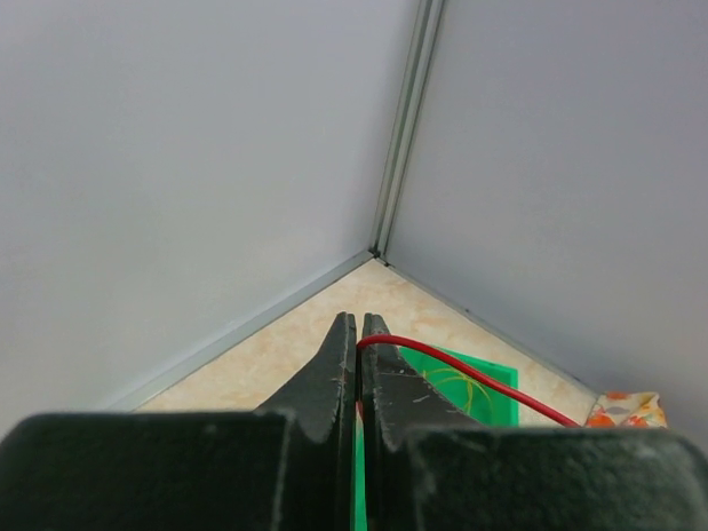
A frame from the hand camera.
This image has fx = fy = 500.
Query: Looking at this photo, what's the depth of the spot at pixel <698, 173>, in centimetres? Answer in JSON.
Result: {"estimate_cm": 59.5}
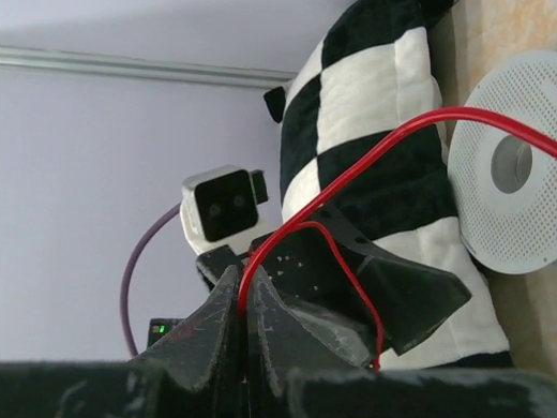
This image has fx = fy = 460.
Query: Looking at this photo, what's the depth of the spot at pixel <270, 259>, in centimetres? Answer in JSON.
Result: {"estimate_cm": 28.1}
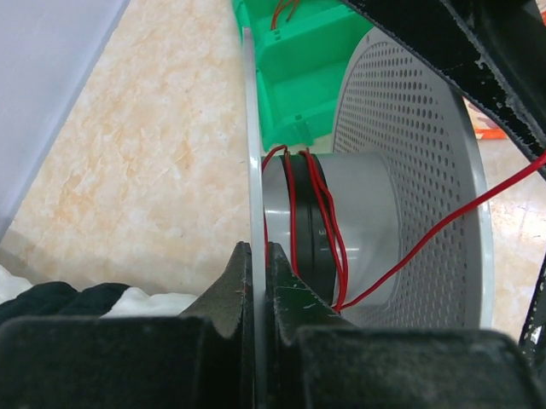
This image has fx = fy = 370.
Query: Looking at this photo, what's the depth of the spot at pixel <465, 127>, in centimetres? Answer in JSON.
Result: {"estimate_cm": 11.8}
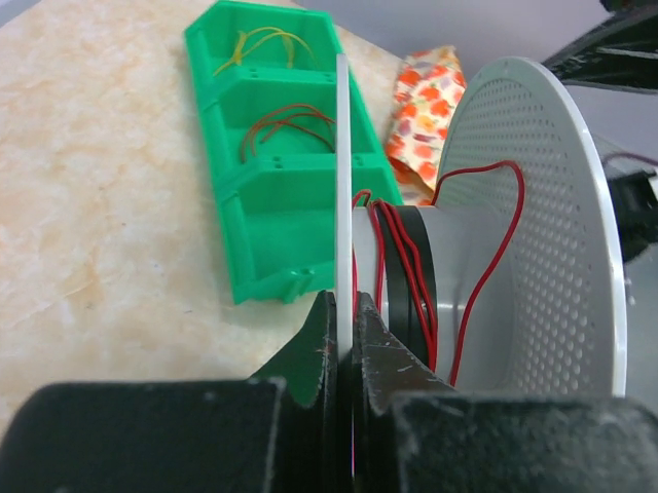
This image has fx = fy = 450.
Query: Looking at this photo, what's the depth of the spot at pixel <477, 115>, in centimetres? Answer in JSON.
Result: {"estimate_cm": 19.0}
